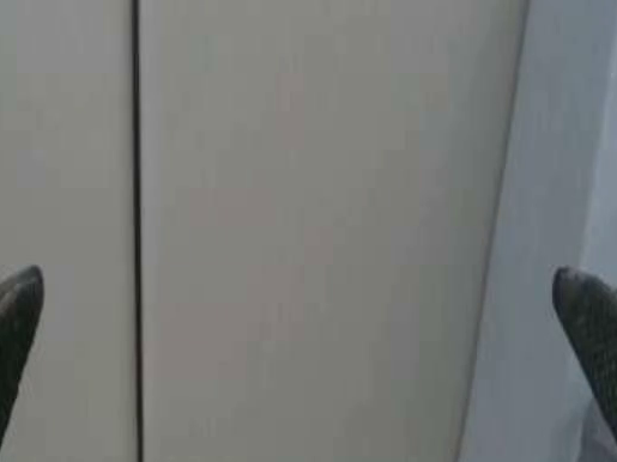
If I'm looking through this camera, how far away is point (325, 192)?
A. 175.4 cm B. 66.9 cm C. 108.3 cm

B

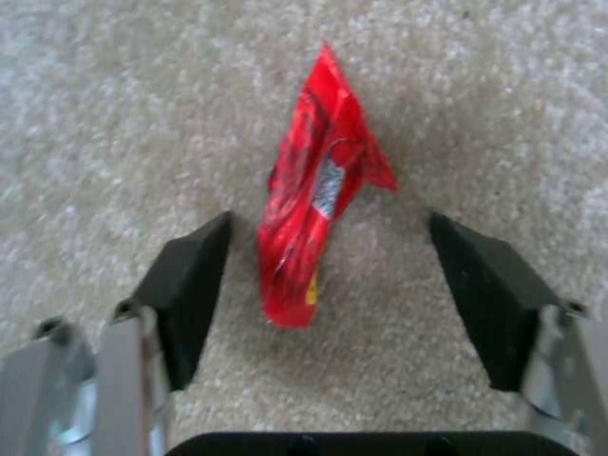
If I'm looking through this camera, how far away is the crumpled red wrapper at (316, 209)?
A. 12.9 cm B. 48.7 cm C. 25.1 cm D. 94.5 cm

A

